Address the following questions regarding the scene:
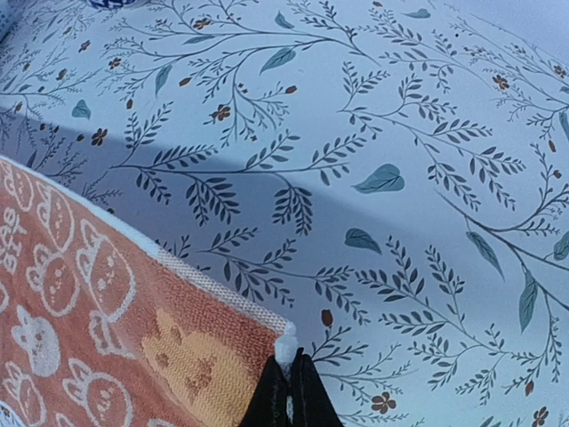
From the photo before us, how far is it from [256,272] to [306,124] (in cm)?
9.8

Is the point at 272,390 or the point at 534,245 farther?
the point at 534,245

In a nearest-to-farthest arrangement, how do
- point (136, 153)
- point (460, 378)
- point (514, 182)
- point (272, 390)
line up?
point (272, 390) < point (460, 378) < point (514, 182) < point (136, 153)

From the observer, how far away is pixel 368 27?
0.208 meters

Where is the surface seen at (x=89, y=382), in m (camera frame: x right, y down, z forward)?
(-0.141, 0.123, 0.162)

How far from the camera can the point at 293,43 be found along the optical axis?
210 mm

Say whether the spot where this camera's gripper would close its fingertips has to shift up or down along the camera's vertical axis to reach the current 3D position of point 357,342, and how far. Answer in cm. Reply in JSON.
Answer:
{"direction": "down", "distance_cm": 2.1}

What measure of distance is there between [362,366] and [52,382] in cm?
23.1

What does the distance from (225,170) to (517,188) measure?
20.0 centimetres

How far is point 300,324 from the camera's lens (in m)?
0.163

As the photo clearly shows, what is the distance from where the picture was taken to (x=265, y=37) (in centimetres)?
21.4

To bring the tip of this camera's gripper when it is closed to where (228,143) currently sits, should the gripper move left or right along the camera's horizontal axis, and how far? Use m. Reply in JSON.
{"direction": "left", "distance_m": 0.039}

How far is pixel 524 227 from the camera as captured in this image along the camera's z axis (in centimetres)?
16.0

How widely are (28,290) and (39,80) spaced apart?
0.237m

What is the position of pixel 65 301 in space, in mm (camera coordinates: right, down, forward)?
(-164, 66, 177)

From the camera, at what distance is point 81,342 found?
0.170m

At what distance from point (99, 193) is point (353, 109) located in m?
0.193

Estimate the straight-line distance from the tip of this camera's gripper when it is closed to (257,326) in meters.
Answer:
0.021

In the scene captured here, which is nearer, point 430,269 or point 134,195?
point 430,269

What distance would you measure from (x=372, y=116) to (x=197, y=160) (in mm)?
119

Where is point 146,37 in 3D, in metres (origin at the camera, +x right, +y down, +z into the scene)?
(-0.132, -0.164, 0.233)

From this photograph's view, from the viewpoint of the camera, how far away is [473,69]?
0.626 feet

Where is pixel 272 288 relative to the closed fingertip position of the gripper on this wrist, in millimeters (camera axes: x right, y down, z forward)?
(-9, -8, 76)

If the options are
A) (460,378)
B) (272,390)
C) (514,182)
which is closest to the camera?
(272,390)

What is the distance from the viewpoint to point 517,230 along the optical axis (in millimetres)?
160

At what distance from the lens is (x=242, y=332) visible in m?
0.110

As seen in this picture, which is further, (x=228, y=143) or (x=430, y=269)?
(x=228, y=143)
